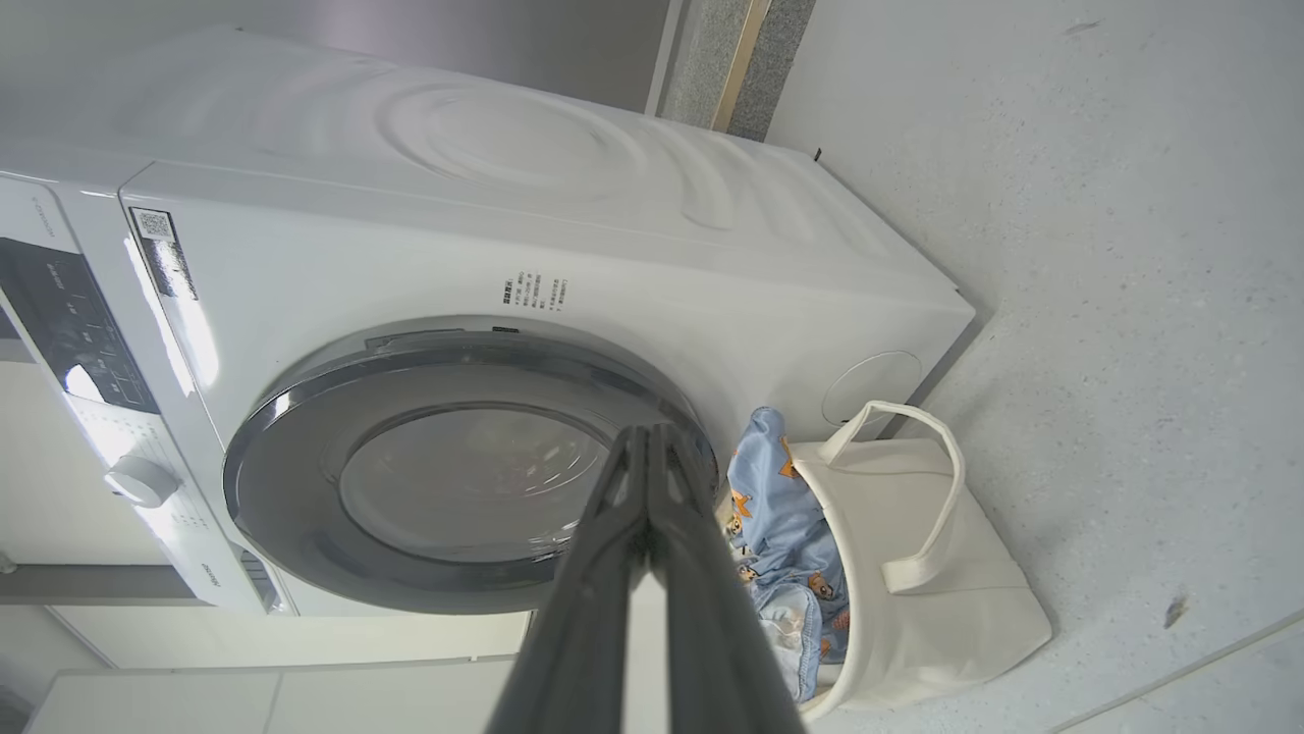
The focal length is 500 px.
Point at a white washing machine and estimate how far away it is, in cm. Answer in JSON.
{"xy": [378, 273], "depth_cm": 36.8}
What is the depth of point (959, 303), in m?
0.500
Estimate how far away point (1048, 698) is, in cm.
42.3
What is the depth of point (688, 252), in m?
0.424
